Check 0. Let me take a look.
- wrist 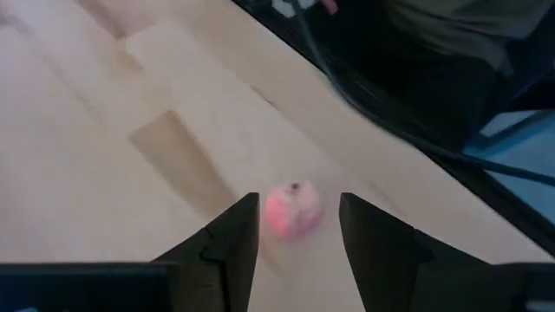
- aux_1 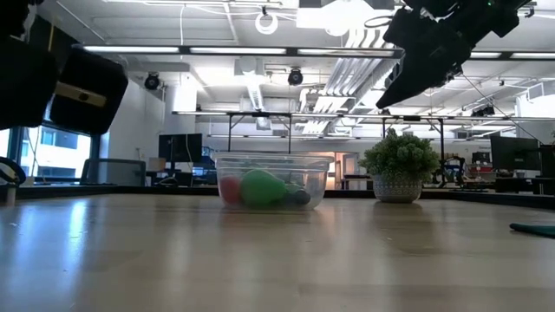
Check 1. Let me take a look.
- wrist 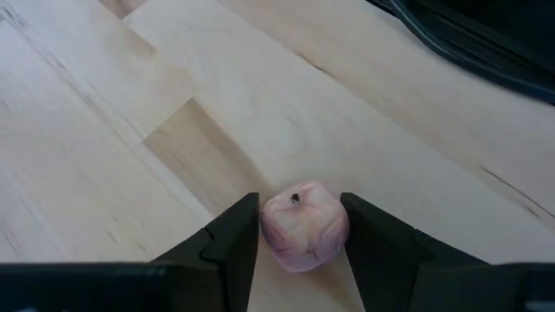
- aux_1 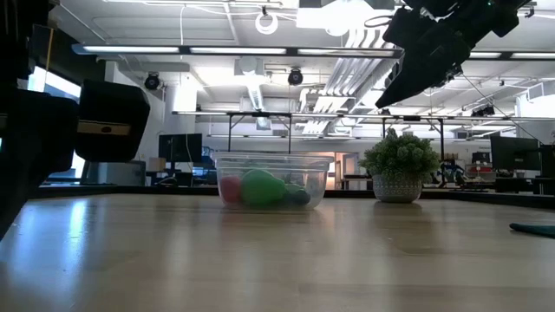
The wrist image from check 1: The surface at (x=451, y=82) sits 13.1 centimetres from the camera.
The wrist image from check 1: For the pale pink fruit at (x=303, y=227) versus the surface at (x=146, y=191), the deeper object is the surface at (x=146, y=191).
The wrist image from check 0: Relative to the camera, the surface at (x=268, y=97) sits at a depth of 19.5 centimetres.
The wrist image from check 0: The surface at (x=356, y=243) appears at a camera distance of 8.9 centimetres.
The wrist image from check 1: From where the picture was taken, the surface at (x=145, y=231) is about 11.7 centimetres away.
